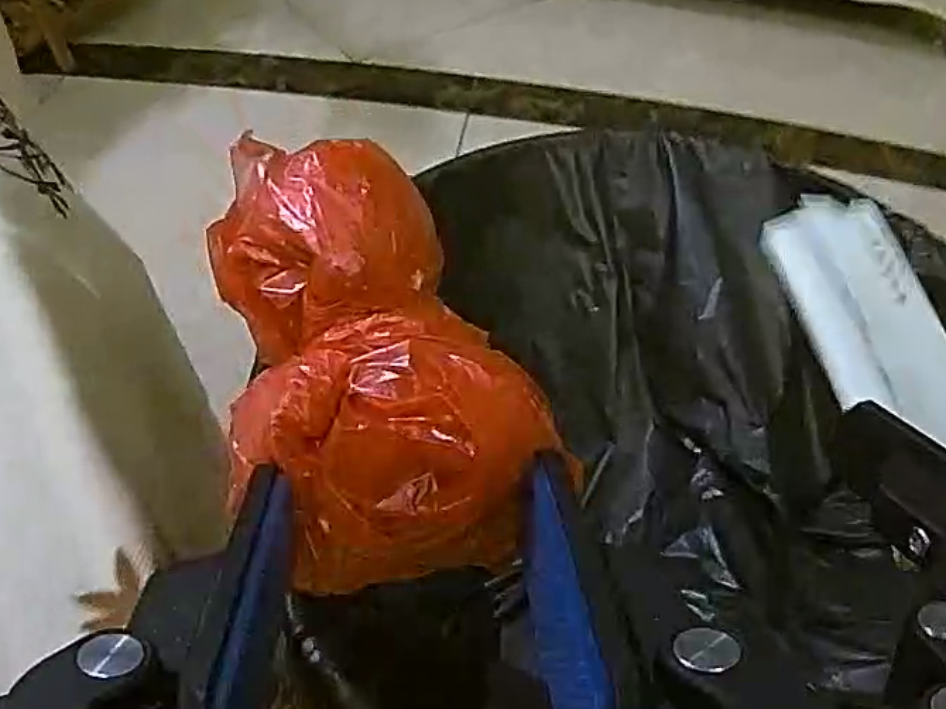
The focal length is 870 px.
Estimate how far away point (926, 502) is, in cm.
11.9
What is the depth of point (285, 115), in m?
1.26
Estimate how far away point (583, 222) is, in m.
0.34
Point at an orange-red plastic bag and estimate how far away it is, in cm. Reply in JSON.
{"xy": [326, 235], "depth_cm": 14.0}
